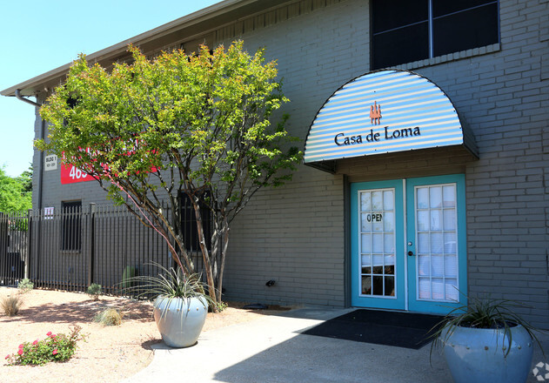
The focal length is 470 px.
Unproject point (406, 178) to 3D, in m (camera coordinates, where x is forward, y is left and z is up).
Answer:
(8.66, -2.45, 0.25)

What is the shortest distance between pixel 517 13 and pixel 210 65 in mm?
5237

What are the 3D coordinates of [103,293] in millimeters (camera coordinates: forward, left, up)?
(12083, 4400, -2638)

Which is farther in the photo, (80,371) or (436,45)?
(436,45)

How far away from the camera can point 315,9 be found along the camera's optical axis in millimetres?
10010

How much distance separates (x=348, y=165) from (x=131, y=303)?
5.61 metres

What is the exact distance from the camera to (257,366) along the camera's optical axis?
5487 millimetres

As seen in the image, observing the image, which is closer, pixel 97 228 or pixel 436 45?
pixel 436 45

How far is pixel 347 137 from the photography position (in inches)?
312

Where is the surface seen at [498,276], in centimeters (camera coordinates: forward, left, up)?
(742, -357, -135)

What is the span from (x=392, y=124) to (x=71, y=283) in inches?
393

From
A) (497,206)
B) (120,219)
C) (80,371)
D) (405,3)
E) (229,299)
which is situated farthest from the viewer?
(120,219)

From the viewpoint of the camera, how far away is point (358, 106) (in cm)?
784

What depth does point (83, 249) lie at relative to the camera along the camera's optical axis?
1268cm

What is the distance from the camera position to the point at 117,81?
331 inches

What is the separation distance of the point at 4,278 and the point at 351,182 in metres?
11.5

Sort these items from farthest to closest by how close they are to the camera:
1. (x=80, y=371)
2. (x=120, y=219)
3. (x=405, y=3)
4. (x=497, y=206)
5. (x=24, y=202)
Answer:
(x=24, y=202) > (x=120, y=219) > (x=405, y=3) > (x=497, y=206) > (x=80, y=371)

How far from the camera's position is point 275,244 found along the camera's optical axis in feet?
33.2

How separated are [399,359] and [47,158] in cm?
1415

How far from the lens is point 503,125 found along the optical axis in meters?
7.58

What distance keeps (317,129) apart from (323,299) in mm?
3396

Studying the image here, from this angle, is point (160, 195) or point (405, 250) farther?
point (160, 195)

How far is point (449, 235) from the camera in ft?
26.7
